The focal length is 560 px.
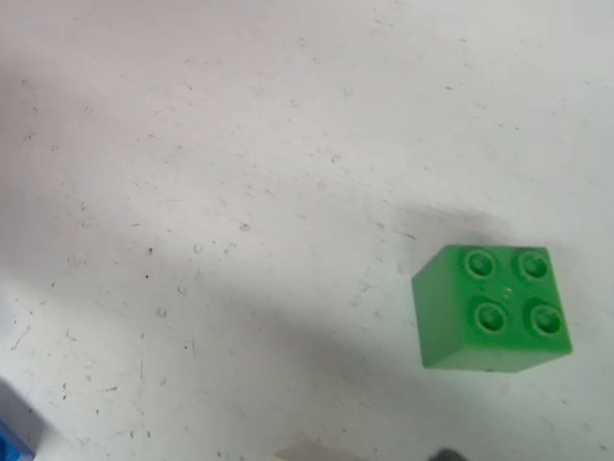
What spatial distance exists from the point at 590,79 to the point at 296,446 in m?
0.20

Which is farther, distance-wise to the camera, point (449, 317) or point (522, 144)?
point (522, 144)

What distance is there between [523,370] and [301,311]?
7.9 cm

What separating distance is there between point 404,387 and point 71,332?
0.13 metres

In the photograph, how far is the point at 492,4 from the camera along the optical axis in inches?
11.96

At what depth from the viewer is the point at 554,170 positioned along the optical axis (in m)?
0.28

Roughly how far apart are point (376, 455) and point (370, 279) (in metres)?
0.06

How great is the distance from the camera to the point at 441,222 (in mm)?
259

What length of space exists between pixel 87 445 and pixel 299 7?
214mm

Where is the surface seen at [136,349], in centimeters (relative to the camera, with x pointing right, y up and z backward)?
(-6.7, -4.4, -22.0)

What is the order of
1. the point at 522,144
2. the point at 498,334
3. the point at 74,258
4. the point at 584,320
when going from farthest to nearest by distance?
1. the point at 522,144
2. the point at 584,320
3. the point at 74,258
4. the point at 498,334

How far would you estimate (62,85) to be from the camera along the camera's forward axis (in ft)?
0.84

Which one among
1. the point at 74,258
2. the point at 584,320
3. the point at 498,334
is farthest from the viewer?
the point at 584,320

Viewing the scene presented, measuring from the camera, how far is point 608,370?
0.25 metres

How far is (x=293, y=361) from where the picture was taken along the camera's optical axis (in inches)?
9.04

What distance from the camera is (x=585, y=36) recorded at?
303 mm

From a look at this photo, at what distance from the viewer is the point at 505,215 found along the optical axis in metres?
0.26

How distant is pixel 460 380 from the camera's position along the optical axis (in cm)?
23.8

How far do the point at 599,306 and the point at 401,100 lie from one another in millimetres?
104

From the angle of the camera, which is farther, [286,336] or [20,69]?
[20,69]

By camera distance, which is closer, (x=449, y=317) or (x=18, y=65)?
(x=449, y=317)

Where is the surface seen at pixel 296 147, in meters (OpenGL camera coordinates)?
(-0.006, 0.035, -0.261)

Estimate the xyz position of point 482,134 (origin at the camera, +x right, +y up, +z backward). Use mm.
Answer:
(72, 41, -277)
